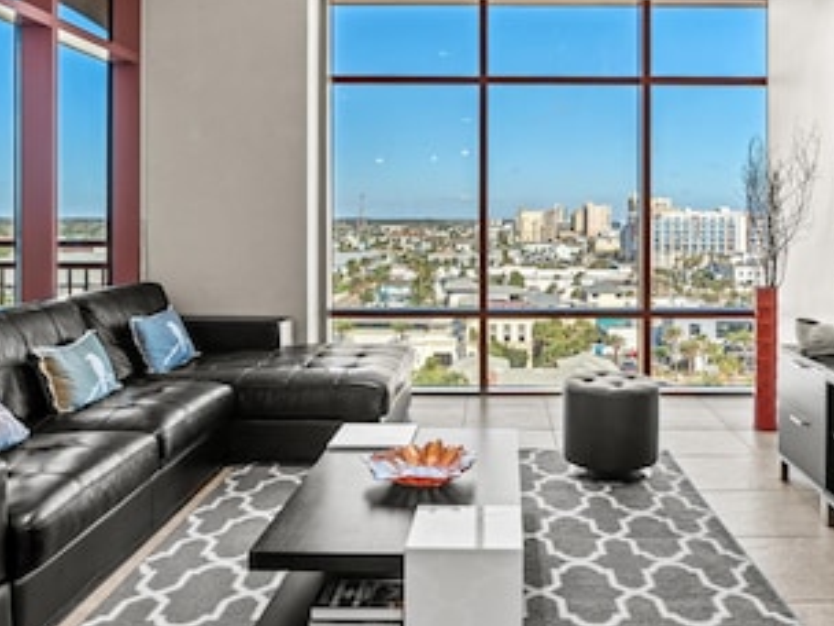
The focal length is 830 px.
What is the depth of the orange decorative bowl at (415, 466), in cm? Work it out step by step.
Opposite edges: (370, 473), (473, 456)
True size ≈ 35.8 cm
Apparent size = sqrt((473 - 370)^2 + (473 - 456)^2) = 104 px
Distance from the camera = focal length * true size / apparent size = 830 * 35.8 / 104 = 285.7 cm
